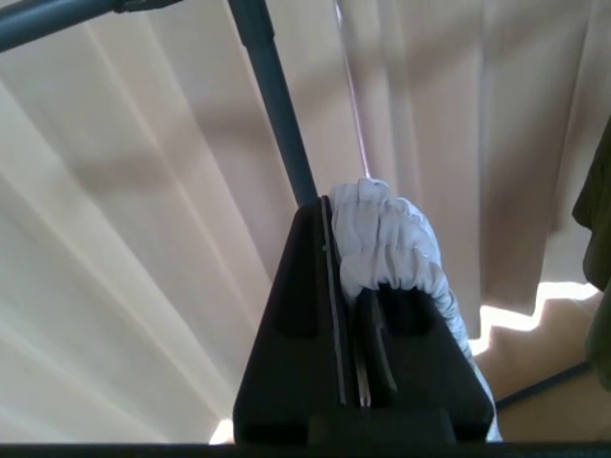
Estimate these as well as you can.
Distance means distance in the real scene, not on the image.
Measured point to point, the spot at pixel (383, 102) and the spot at pixel (220, 62) are 233 millimetres apart.
Of the spot at pixel (220, 62) and the spot at pixel (539, 48), the one sitting further away is the spot at pixel (539, 48).
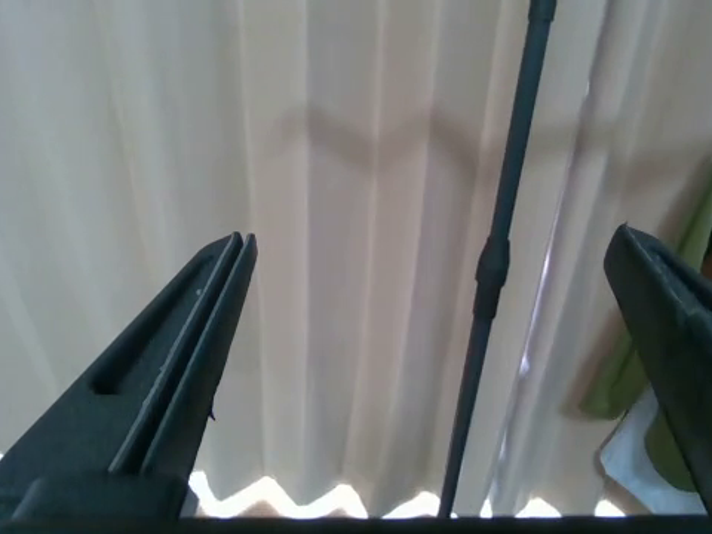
Measured point to point, the spot at pixel (525, 295) and the spot at pixel (181, 42) are 642 millimetres apart.
Of the spot at pixel (445, 236) and the spot at pixel (42, 401), the one sitting further away is the spot at pixel (42, 401).
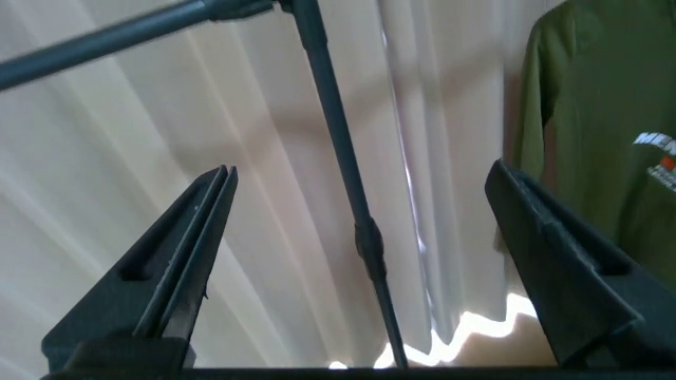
Measured point to point, the spot at pixel (390, 82) and the spot at pixel (401, 33) are 77 millimetres apart.
Of the spot at pixel (221, 273) and the spot at pixel (401, 33), the one sitting further away is the spot at pixel (221, 273).
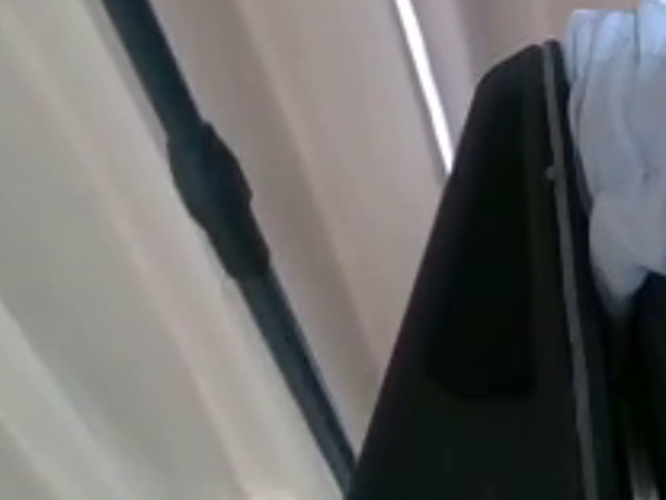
Measured point to point, the spot at pixel (286, 68) and the spot at pixel (244, 97) are 41 millimetres apart.
Of the spot at pixel (177, 411) and the spot at pixel (324, 203), the one sitting further away is the spot at pixel (177, 411).
